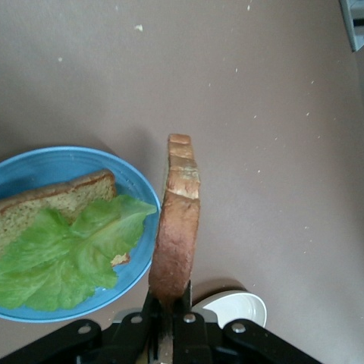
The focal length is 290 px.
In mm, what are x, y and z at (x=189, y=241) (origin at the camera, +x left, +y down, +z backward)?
(-3, 25, -122)

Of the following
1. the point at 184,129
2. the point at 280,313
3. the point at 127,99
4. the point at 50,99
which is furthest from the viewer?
the point at 280,313

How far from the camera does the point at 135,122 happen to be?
0.307 metres

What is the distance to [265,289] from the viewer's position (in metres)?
0.527

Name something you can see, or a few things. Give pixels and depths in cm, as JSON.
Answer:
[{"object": "lettuce leaf", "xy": [64, 253], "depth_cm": 28.6}]

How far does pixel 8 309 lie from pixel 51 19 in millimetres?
280

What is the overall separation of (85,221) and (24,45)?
0.522ft

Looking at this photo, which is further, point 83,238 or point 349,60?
point 349,60

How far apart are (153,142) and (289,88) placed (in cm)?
19.5

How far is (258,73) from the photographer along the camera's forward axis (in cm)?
34.7

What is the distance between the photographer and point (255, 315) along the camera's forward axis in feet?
1.684

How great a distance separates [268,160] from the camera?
1.340 feet

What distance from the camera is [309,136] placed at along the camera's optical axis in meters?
0.425

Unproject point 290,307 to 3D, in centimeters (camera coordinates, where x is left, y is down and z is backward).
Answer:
(-22.3, 25.7, -59.1)

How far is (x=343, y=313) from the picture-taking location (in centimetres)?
72.2

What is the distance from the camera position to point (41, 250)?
0.282 meters

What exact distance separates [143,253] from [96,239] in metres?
0.083

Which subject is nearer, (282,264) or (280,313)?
(282,264)
